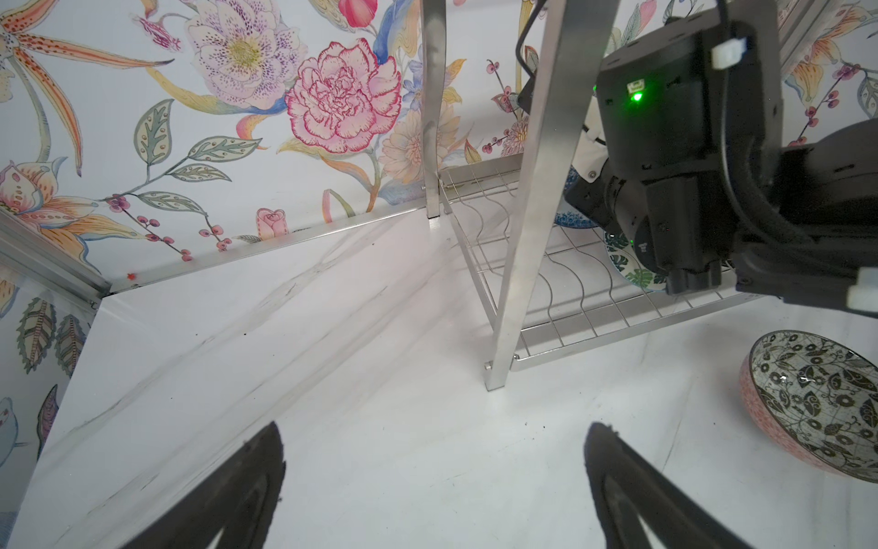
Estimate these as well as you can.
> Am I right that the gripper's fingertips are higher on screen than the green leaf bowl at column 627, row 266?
No.
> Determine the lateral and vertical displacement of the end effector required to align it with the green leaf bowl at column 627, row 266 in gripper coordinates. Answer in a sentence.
The alignment correction needed for the green leaf bowl at column 627, row 266 in the gripper frame is 24.3cm right and 8.2cm down.
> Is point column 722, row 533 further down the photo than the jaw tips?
Yes.
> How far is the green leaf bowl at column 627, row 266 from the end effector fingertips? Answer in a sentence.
From the end effector fingertips to the green leaf bowl at column 627, row 266 it is 37.8cm.
